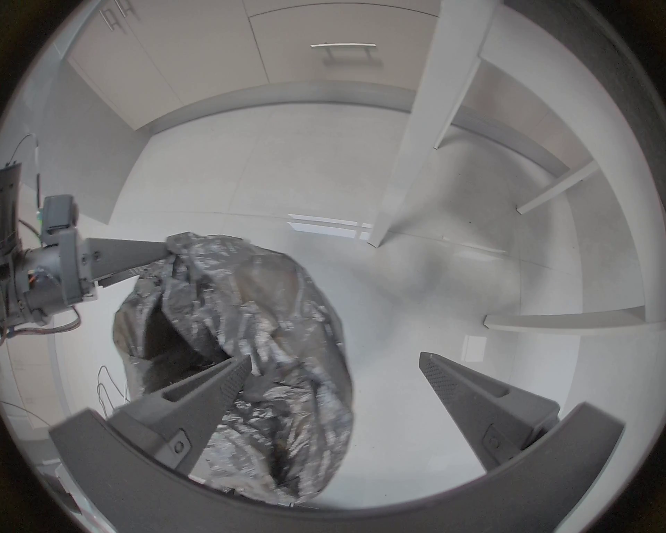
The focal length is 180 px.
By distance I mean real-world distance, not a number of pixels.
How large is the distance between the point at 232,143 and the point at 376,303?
64.3 cm

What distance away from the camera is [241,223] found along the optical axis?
1.340ft

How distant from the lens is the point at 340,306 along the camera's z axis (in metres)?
0.361

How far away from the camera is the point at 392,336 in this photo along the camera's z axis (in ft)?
1.131

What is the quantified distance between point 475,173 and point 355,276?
478 mm

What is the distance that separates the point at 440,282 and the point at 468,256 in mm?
105

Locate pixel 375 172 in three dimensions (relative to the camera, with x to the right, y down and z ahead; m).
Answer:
(0.108, -0.237, 0.418)

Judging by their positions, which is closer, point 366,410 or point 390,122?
point 366,410

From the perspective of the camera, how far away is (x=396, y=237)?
384 mm

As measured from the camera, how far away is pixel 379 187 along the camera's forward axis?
40.8cm

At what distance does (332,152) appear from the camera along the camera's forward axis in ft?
1.430

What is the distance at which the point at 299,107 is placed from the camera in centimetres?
48.5

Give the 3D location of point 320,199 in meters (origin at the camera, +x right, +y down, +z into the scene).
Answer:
(-0.029, -0.158, 0.409)

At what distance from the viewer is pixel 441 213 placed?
389 millimetres

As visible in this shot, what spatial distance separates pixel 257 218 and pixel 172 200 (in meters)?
0.352

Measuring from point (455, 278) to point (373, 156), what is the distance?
0.368m

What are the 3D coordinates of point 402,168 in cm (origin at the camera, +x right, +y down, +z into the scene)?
(6.7, -9.4, 15.5)

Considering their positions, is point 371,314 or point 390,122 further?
point 390,122

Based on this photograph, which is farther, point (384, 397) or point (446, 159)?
point (446, 159)

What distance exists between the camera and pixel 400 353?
0.337 m

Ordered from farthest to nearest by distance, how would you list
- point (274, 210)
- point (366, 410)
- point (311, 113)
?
point (311, 113)
point (274, 210)
point (366, 410)

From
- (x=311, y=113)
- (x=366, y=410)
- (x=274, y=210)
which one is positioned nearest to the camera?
(x=366, y=410)

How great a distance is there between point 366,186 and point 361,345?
360 millimetres
